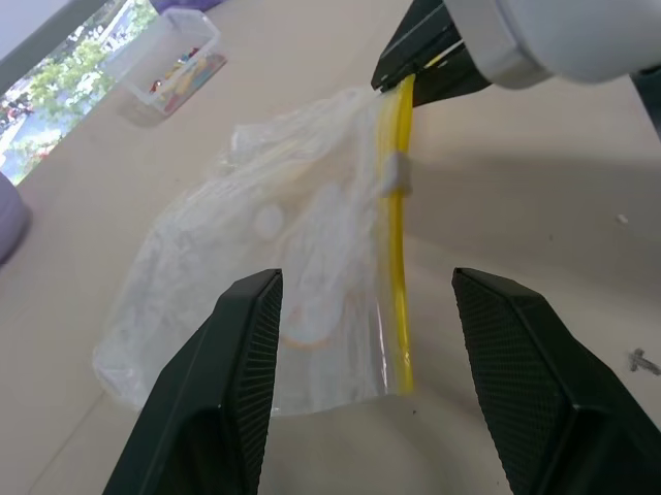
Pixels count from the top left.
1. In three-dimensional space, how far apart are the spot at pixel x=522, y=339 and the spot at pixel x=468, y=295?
3 cm.
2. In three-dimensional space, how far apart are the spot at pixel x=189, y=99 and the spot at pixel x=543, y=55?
38 cm.
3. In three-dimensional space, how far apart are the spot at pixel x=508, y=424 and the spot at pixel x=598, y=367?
2 cm.
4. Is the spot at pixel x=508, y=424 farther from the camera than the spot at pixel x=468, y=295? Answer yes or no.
No.
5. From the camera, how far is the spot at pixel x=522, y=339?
7 cm.
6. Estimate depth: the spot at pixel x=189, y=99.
39 cm.
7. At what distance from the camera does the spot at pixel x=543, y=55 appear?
7 cm.
